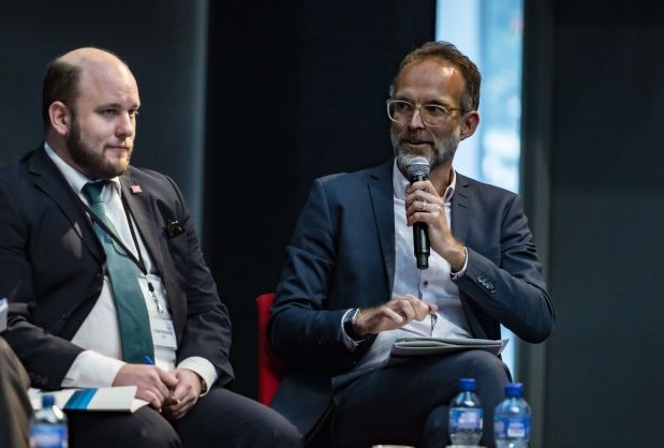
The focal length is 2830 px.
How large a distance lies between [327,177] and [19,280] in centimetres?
137

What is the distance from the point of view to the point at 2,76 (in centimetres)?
997

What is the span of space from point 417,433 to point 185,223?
98cm

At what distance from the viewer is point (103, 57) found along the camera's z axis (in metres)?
7.53

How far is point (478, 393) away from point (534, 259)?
1.27 m

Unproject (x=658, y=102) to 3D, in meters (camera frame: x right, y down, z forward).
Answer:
(1.21, -0.45, 10.53)

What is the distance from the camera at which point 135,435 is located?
6.52 meters

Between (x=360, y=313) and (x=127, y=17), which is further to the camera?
(x=127, y=17)

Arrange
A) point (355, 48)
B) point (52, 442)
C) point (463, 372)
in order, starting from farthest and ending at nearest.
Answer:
point (355, 48), point (463, 372), point (52, 442)

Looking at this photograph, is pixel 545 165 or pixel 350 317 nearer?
pixel 350 317

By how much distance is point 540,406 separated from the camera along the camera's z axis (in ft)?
35.2

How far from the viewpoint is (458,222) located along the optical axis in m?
7.99

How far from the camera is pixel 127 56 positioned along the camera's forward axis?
34.2ft

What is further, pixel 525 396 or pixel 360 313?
pixel 525 396

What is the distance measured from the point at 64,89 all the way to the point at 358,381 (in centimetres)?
110

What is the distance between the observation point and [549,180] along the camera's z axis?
1076 cm

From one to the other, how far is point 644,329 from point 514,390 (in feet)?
14.2

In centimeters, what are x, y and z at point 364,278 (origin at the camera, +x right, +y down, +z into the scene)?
(9, 15, 780)

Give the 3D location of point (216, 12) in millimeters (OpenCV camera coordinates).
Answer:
(-429, -784, 10482)

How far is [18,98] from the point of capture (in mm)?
10020

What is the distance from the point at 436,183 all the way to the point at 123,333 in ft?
4.59

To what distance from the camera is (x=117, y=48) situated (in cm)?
1041

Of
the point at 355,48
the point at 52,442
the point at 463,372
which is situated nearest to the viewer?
the point at 52,442
